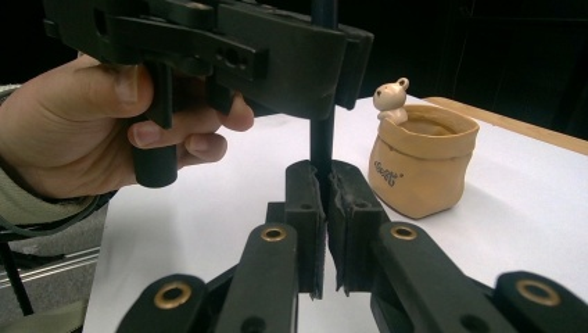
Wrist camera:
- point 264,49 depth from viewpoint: 8.0 centimeters.
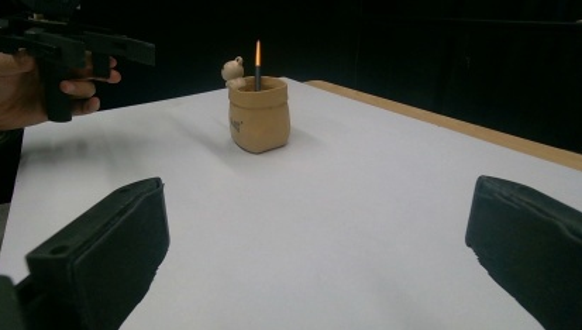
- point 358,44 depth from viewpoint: 151.3 centimeters.
